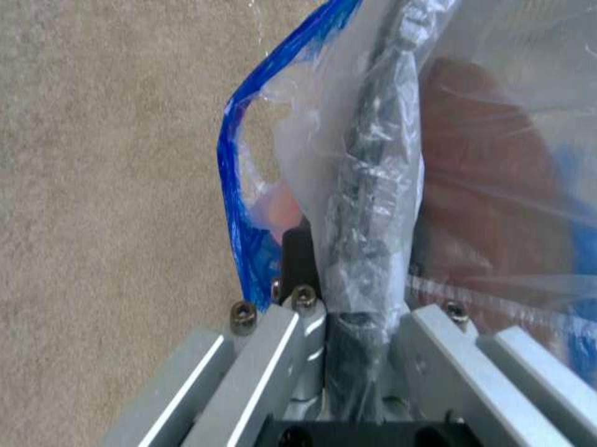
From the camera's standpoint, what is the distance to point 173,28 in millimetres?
404

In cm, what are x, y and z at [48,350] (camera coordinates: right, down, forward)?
(-27.5, 10.8, 33.0)

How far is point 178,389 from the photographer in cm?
6.8

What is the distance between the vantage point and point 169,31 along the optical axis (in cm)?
40.2

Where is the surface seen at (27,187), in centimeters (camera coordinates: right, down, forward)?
(-30.4, -2.8, 33.8)

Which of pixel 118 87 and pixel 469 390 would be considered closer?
pixel 469 390

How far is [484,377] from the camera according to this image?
0.212 ft

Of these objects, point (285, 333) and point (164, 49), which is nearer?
point (285, 333)

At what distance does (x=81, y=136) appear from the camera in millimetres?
359

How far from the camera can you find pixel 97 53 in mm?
372

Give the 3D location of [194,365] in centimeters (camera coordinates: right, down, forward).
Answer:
(-2.5, 2.7, 7.4)

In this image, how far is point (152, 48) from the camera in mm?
394

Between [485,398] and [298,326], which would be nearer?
[485,398]

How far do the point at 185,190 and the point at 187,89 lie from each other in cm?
10.2

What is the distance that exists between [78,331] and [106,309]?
0.032 metres

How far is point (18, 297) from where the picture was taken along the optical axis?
0.326 metres

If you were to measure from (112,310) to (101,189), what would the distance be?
10.9 cm

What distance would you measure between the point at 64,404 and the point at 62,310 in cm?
7.7

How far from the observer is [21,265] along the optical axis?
1.081 feet

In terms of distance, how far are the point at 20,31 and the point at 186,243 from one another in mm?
260

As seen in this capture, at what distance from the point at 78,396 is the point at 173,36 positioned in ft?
1.142

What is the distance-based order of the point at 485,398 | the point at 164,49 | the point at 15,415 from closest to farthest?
the point at 485,398 → the point at 15,415 → the point at 164,49

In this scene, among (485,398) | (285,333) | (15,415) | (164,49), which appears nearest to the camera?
(485,398)
